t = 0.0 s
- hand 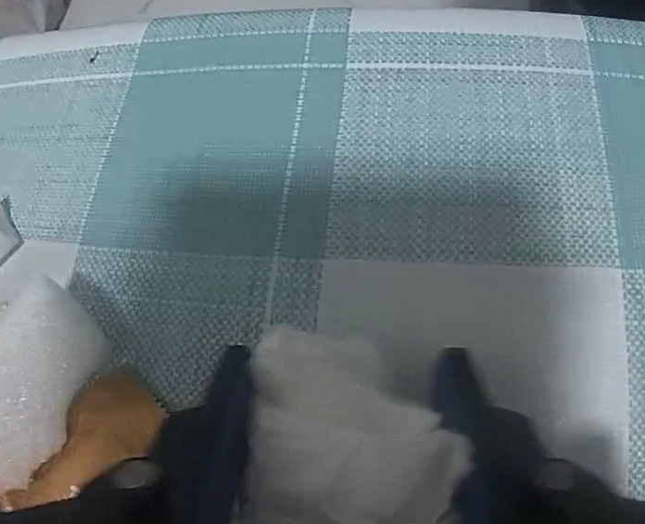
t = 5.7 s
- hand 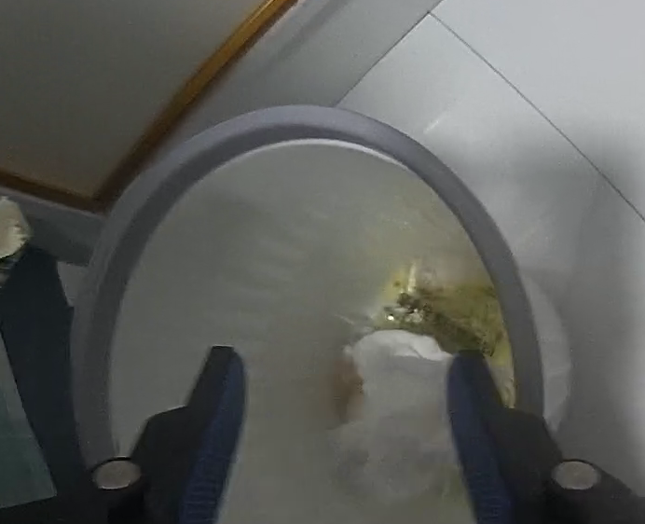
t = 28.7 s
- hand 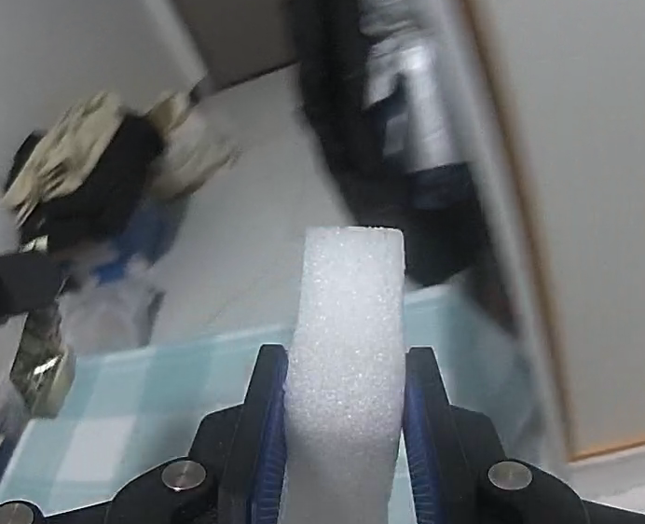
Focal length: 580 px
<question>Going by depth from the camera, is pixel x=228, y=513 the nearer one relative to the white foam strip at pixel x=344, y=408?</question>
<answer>yes</answer>
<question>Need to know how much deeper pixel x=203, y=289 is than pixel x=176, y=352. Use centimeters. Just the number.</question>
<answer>78.8</answer>
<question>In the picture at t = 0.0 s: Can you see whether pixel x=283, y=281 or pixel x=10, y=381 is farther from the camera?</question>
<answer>pixel x=283, y=281</answer>
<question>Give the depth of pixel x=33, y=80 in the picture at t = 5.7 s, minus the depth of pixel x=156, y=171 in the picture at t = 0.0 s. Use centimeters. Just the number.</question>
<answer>14.2</answer>
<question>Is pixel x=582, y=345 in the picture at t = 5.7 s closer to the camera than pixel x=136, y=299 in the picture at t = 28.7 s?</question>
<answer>yes</answer>
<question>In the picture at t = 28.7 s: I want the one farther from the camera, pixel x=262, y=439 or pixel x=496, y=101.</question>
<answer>pixel x=496, y=101</answer>
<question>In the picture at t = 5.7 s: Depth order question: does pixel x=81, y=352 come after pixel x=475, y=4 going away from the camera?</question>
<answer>no</answer>
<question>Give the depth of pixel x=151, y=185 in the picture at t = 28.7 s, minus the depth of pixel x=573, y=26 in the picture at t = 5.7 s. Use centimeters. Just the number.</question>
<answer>130.6</answer>
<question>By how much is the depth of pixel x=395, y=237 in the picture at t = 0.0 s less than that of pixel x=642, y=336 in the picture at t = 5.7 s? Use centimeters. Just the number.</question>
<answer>17.3</answer>
